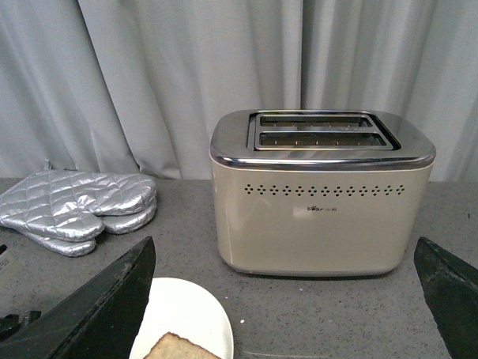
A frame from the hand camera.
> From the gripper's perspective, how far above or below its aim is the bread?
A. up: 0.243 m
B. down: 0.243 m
B. down: 0.243 m
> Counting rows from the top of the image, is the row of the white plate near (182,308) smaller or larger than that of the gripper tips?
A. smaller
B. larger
B. larger
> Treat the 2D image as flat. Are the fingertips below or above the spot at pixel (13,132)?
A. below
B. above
A. below
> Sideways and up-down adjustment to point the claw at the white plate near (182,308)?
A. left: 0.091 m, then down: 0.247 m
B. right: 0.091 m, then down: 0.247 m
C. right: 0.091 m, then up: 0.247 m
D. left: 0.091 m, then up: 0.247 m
A. left: 0.091 m, then down: 0.247 m
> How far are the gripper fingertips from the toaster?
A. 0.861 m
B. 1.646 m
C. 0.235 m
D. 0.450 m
C. 0.235 m
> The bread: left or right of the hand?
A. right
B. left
B. left
